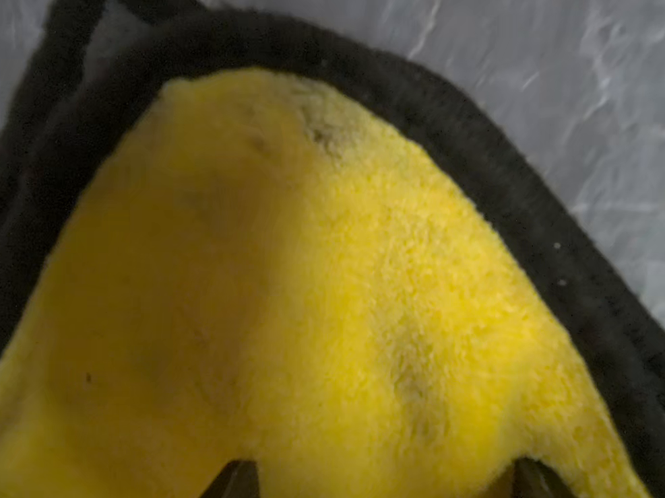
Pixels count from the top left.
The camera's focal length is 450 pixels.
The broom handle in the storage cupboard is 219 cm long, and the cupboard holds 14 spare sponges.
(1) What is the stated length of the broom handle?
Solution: 219 cm
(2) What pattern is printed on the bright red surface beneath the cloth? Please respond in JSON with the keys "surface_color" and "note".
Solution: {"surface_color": "grey", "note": "The surface beneath the cloth is not bright red; it is grey with pale, marble-like veins."}
(3) depth of the worktop at <651, 32>
Solution: Estimated at 72 mm.
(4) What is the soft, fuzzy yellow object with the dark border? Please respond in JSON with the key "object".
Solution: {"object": "cloth"}
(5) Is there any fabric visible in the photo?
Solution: Yes, fabric is visible in the photo.
(6) the depth at point <661, 26>?
Solution: Roughly 71 mm.
(7) Distance from camera: which is greater, point <83, 495> or point <627, 227>?
Solution: Point <83, 495> is further.
(8) Can you tell how far point <626, 407> is from the camera?
Solution: 78 mm.
